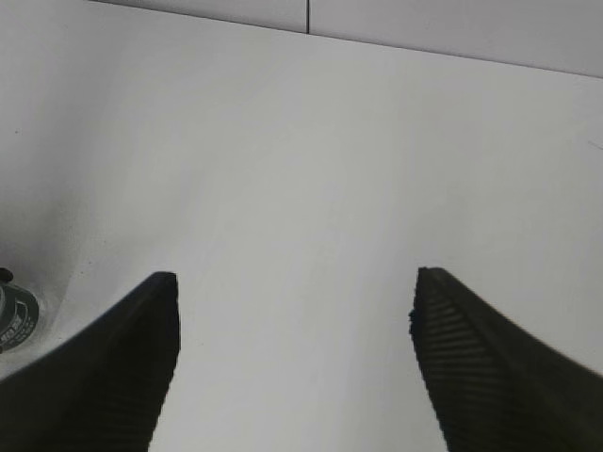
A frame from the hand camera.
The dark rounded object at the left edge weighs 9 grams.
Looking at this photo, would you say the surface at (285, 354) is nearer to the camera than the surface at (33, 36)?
yes
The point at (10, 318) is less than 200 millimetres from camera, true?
no
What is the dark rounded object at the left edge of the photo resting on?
a plain pale grey surface
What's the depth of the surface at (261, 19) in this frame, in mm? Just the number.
524
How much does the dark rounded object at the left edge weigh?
9 grams
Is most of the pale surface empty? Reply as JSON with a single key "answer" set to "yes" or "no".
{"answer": "yes"}
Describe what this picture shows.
Two dark gripper fingers reach in from the bottom corners over a mostly empty pale grey surface, with a dark rounded object partly visible at the left edge.
